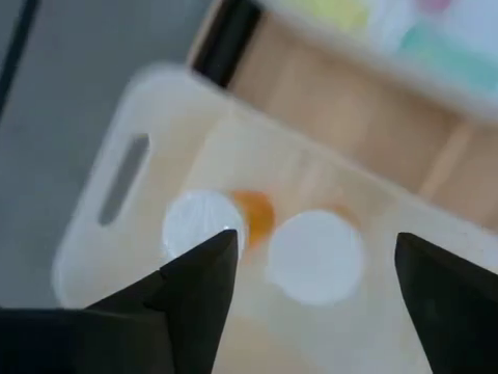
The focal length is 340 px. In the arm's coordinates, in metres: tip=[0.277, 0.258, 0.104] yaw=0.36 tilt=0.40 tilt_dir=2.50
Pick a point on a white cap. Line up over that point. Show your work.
White cap: pixel (315, 250)
Where the gripper would land: (326, 238)
Offset right in the image ≈ -0.005 m
Offset up in the image ≈ -0.005 m
Image right, in the arm's axes = (cos(yaw), sin(yaw)) = (cos(0.36), sin(0.36)) = (0.936, 0.352)
Image up, in the arm's axes = (-sin(yaw), cos(yaw)) = (-0.352, 0.936)
Move = offset right × image right + offset up × image up = -0.005 × (0.936, 0.352) + (-0.005) × (-0.352, 0.936) = (-0.003, -0.006) m
New position = tip + move = (0.277, 0.258) + (-0.003, -0.006) = (0.274, 0.252) m
Length of the move = √((-0.003)² + (-0.006)²) = 0.007 m
Lined up to begin with (within 0.02 m)? 0.007 < 0.02, so yes
